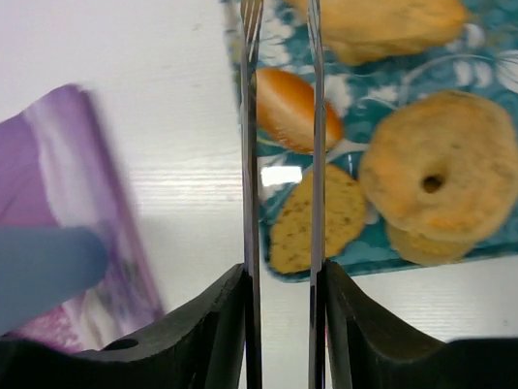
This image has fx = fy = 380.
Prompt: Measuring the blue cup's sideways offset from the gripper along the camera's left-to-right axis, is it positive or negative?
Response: negative

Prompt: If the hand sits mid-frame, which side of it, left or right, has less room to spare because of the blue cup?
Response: left

